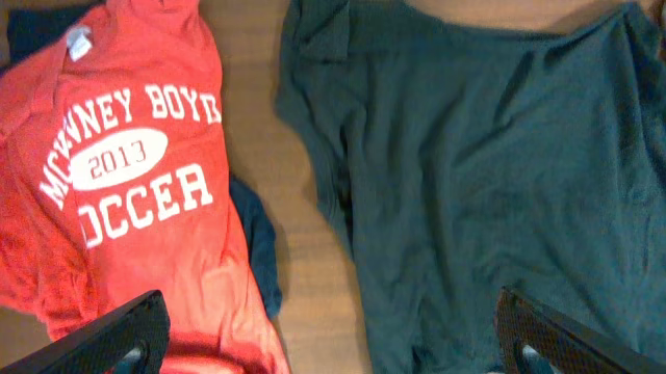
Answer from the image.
### Give the horizontal offset in the image from the fingertips to the black garment at (482, 131).
Right by 0.201 metres.

